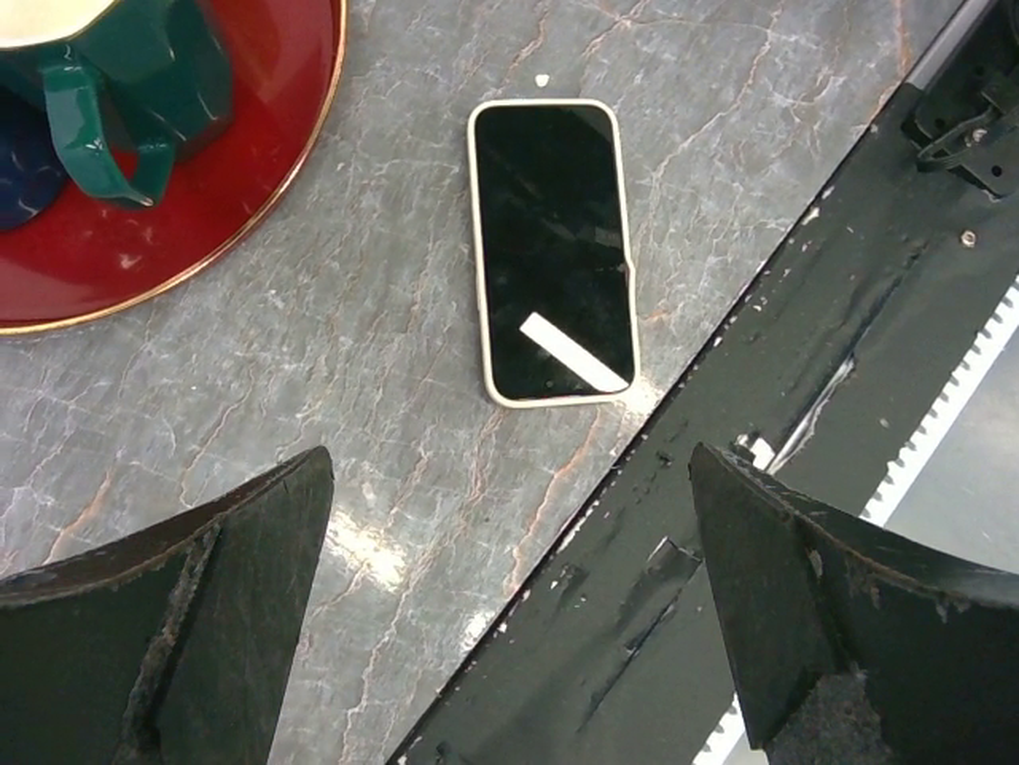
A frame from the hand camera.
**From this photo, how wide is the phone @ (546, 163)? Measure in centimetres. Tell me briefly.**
Width-wise, the phone @ (546, 163) comes in at 7.4 centimetres.

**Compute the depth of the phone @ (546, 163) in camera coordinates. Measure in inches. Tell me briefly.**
The camera is separated from the phone @ (546, 163) by 12.0 inches.

